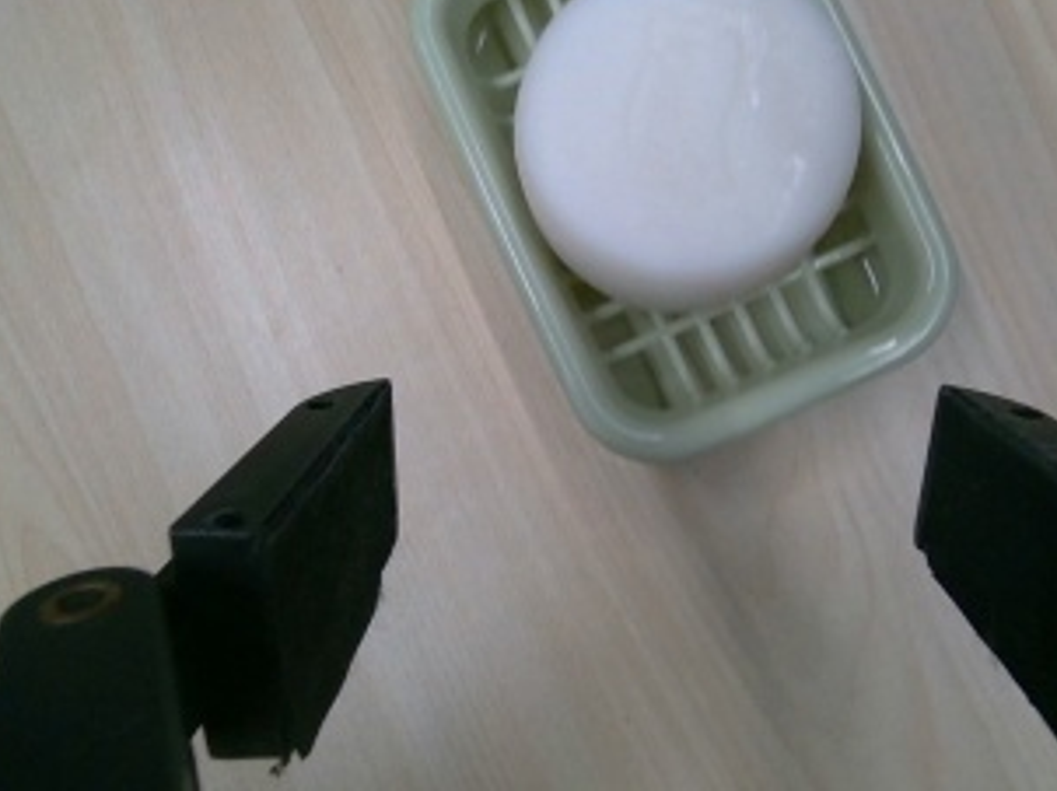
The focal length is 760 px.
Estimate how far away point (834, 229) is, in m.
0.17
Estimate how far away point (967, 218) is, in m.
0.19
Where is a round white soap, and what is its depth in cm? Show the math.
Pixel: (691, 117)
Edge pixels: (516, 133), (859, 133)
Apparent span = 859 − 516 = 343 px
Physical span ≈ 6.3 cm
Distance from the camera = focal length × physical span / apparent span = 760 × 6.3 / 343 = 14.0 cm
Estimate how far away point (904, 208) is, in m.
0.15
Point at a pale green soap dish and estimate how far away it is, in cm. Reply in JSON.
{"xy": [680, 379], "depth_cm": 17.1}
